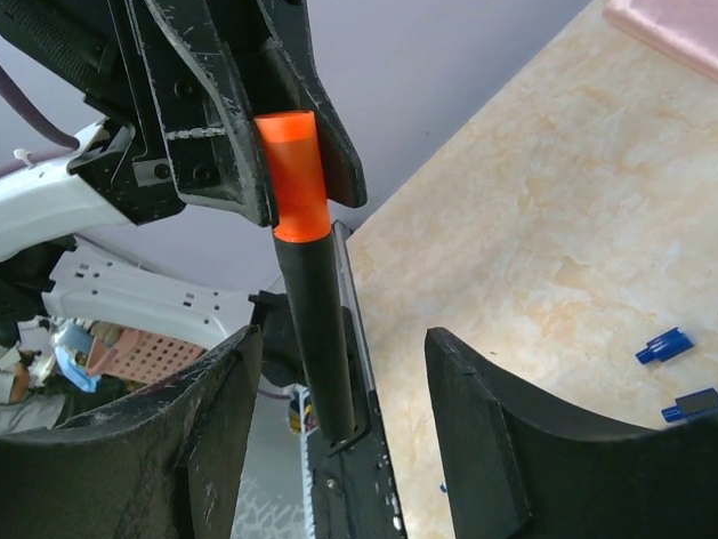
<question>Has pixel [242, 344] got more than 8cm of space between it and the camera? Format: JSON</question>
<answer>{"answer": true}</answer>
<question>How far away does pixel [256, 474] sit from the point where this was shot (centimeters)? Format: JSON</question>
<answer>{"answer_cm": 59.6}</answer>
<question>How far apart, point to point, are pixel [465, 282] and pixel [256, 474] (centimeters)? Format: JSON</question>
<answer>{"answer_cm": 38.0}</answer>
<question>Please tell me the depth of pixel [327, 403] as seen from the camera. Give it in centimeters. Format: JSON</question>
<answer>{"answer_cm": 14.2}</answer>
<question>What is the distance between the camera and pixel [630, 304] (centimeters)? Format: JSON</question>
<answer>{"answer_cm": 34.5}</answer>
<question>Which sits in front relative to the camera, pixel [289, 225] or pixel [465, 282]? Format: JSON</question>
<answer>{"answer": "pixel [289, 225]"}</answer>
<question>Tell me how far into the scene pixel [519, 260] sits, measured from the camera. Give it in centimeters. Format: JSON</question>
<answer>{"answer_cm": 44.8}</answer>
